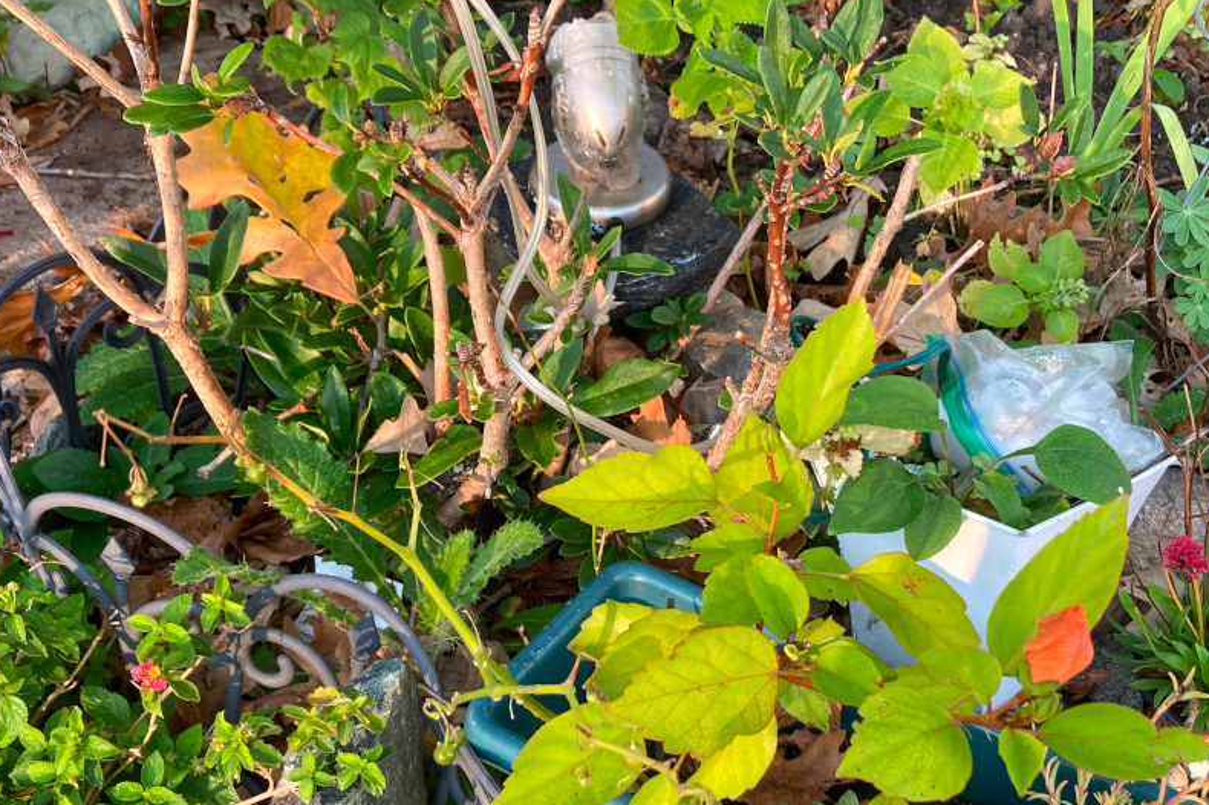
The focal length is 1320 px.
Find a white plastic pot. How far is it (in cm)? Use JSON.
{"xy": [975, 565], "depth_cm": 79.0}
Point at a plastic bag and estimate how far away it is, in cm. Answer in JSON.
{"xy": [1035, 400], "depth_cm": 83.2}
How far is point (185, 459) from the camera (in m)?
0.916
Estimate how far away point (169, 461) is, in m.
0.912
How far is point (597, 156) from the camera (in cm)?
98.0
